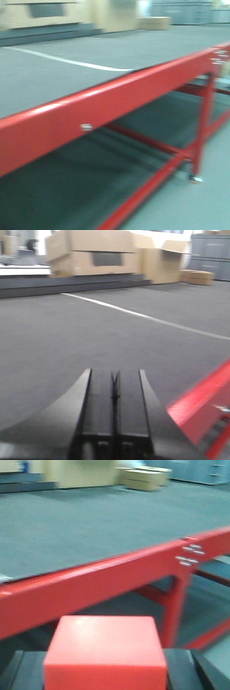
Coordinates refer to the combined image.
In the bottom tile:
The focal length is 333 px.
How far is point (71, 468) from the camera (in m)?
1.721
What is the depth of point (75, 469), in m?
1.738
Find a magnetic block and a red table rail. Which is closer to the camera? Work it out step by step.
Magnetic block: pixel (105, 685), depth ≈ 9.2 cm
Red table rail: pixel (54, 593), depth ≈ 74.0 cm
Compare the depths: 9.2 < 74.0
Closer: magnetic block
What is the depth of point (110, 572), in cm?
84.9
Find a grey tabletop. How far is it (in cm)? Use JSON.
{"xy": [54, 524], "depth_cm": 112.4}
